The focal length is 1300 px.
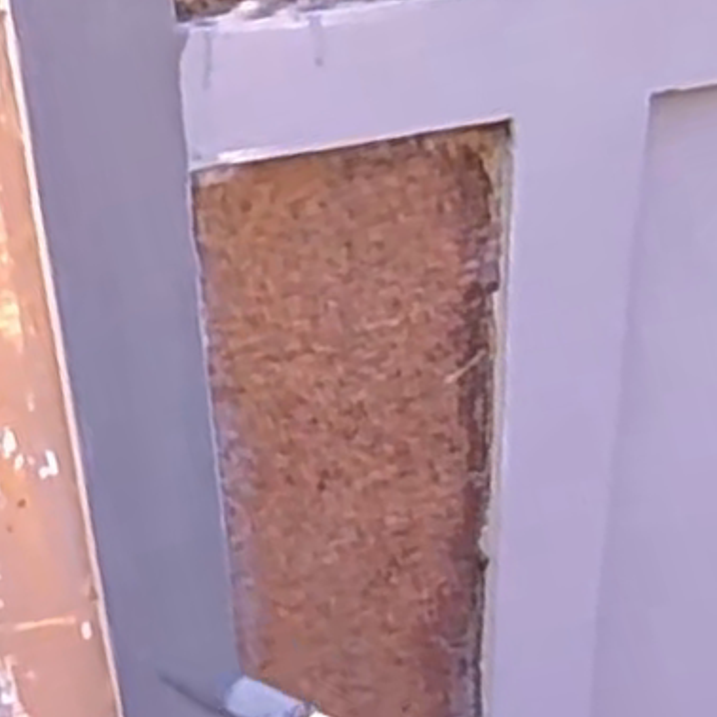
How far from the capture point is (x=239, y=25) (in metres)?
0.583

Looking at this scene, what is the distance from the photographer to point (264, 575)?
0.726 m

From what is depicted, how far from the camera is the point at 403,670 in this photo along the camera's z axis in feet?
2.605

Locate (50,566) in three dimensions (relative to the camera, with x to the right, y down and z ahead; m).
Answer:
(-0.164, 0.110, 0.672)

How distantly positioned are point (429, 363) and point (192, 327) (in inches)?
5.51

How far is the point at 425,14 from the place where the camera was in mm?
611

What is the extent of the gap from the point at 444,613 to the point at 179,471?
0.214 meters

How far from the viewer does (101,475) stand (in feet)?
2.123

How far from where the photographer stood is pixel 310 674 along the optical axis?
30.04 inches

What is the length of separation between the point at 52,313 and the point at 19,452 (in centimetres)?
7.8

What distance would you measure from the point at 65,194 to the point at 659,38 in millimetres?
296

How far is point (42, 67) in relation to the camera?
559mm

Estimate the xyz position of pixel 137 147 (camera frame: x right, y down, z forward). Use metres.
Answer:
(-0.099, -0.094, 0.586)

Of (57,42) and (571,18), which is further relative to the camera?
(571,18)

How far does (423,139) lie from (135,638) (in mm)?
301

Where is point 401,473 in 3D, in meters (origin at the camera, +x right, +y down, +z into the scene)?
(0.023, 0.065, 0.727)

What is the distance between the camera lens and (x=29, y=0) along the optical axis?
546mm

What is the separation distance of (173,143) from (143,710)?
0.322 m

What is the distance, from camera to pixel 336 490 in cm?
72.0
